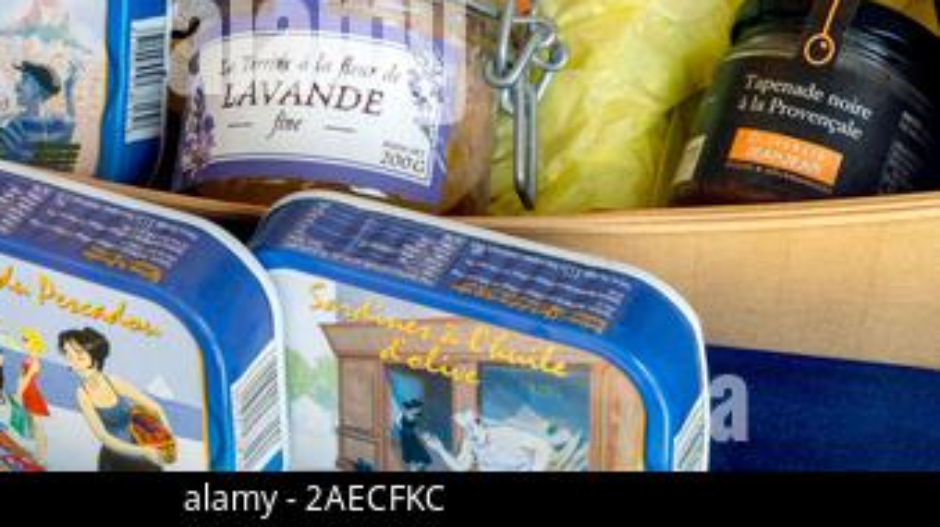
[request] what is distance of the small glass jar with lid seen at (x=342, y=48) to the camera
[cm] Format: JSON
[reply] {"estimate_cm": 76.5}
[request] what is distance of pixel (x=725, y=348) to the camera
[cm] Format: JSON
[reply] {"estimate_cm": 77.6}
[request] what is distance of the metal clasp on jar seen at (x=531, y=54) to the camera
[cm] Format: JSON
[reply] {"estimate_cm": 78.4}
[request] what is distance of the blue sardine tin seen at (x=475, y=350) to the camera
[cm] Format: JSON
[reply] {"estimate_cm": 70.3}
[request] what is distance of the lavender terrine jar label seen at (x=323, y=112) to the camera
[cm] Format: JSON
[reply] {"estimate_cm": 76.3}
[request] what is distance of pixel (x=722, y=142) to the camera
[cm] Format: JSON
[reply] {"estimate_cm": 78.1}
